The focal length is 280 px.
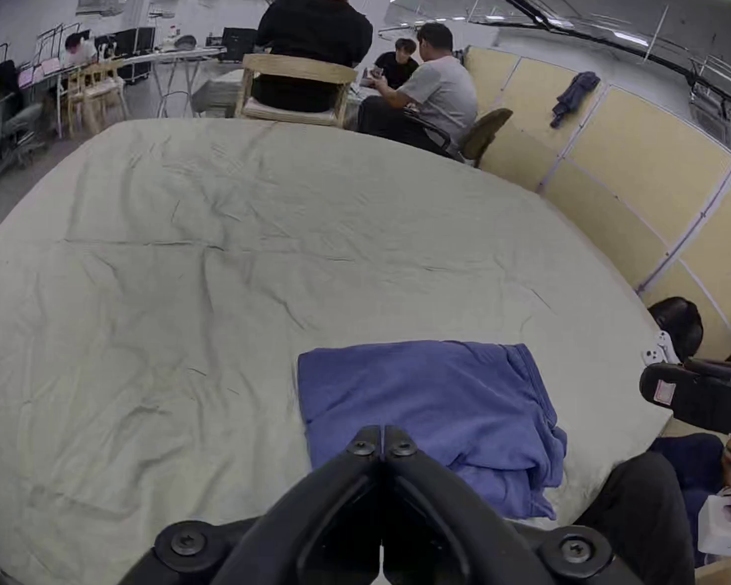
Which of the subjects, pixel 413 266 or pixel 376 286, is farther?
pixel 413 266

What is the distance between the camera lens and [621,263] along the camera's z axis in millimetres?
1093

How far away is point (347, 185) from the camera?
587 millimetres

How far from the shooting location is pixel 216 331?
0.917 ft

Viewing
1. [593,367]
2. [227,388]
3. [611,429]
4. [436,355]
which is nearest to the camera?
[227,388]

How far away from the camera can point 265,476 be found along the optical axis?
7.84 inches

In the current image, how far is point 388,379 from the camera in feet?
0.855

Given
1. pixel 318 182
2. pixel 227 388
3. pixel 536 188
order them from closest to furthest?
pixel 227 388 < pixel 318 182 < pixel 536 188

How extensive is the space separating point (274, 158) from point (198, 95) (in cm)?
144.0

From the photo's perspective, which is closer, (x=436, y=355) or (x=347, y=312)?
(x=436, y=355)

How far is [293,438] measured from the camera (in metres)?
0.230

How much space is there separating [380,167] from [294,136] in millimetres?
276

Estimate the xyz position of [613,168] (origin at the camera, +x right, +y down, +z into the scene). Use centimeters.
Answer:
(141.4, -74.4, 110.6)

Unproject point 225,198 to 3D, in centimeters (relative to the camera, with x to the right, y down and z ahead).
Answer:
(-24.6, -16.4, 44.2)

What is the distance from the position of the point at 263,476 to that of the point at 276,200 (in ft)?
1.411

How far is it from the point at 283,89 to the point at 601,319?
1463 millimetres

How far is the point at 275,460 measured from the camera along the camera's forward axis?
21.1 cm

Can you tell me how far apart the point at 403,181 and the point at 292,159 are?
285mm

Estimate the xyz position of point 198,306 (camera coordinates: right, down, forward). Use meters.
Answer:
(-0.193, 0.014, 0.292)

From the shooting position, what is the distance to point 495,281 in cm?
49.4

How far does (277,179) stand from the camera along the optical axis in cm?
53.2

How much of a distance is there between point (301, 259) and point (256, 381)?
0.619 ft

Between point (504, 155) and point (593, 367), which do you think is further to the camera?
point (504, 155)
